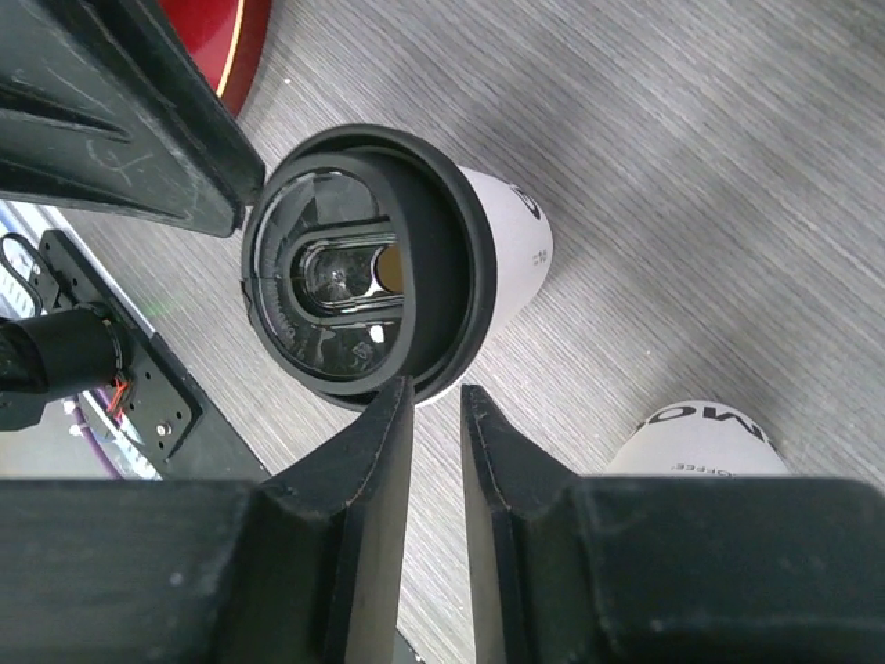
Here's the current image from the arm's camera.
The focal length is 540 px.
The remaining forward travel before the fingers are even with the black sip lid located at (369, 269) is 3.1 centimeters.
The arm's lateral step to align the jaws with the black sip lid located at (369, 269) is 1.9 centimeters left.
